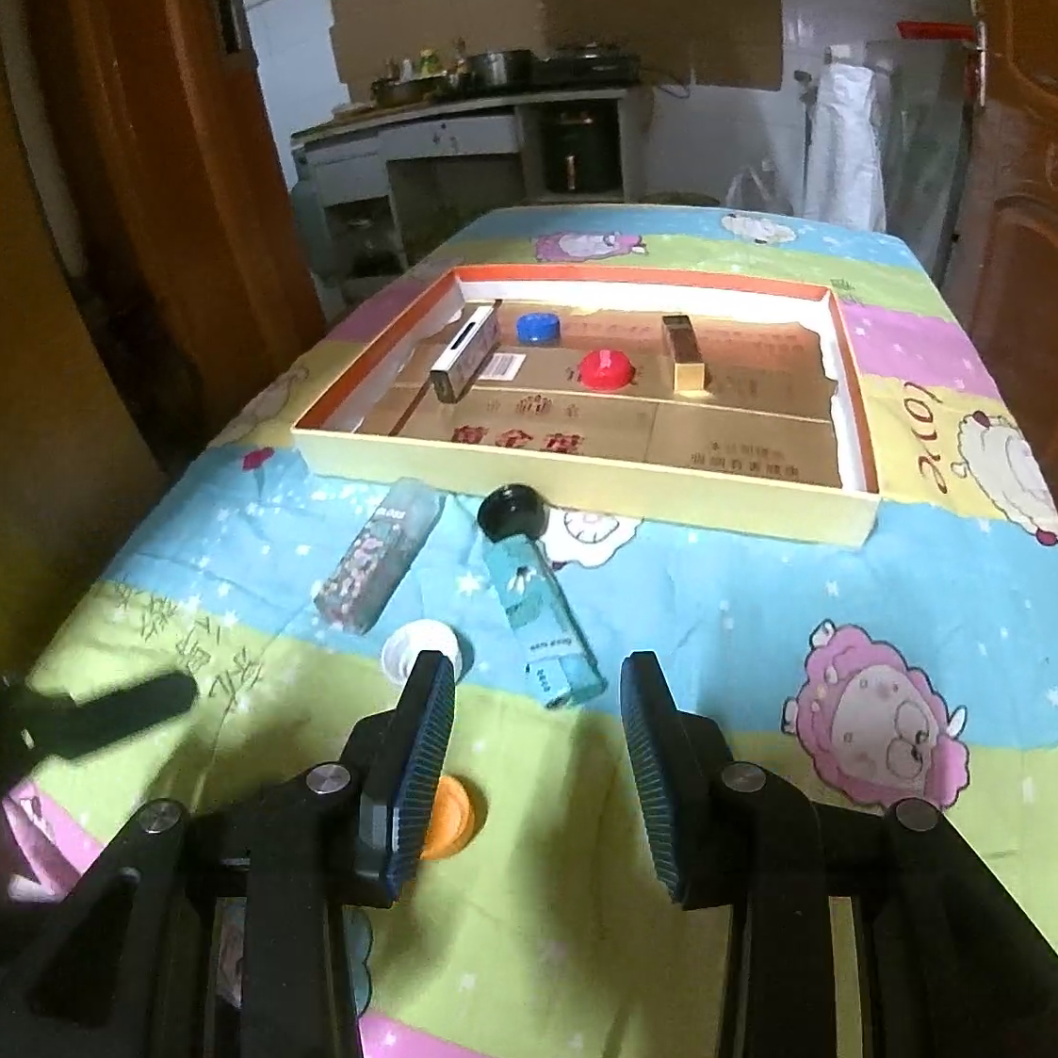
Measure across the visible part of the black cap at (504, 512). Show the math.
Actual size ~ 3.2 cm
Endpoints: (477, 514), (547, 509)
Size in pixels = sqrt((547 - 477)**2 + (514 - 509)**2) = 70 px
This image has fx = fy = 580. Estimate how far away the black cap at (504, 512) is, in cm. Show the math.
Distance from the camera = focal length * actual size / size in pixels = 580 * 3.2 / 70 = 26.5 cm
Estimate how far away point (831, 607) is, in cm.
21.9
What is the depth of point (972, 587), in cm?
21.3
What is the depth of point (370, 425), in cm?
34.5
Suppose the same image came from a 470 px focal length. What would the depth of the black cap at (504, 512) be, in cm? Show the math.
Distance from the camera = focal length * actual size / size in pixels = 470 * 3.2 / 70 = 21.5 cm
